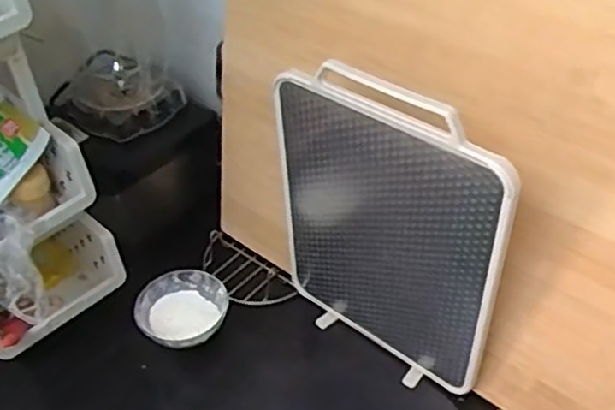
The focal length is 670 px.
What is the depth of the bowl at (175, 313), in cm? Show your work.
Opposite edges: (133, 308), (228, 308)
Actual size ≈ 12.8 cm
Size in the image = 228 - 133 = 95 px
Distance from the camera = focal length * actual size / size in the image = 670 * 12.8 / 95 = 90.3 cm
